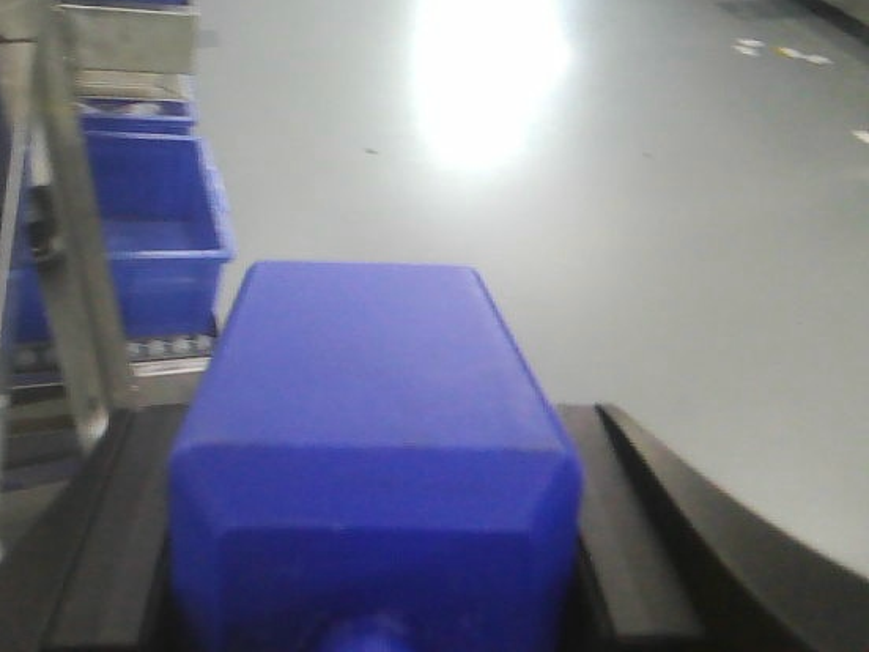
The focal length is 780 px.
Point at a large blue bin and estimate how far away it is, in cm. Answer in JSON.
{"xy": [373, 466], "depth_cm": 7.2}
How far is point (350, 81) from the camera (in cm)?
239.1
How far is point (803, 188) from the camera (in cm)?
229.1
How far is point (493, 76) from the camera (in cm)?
254.9
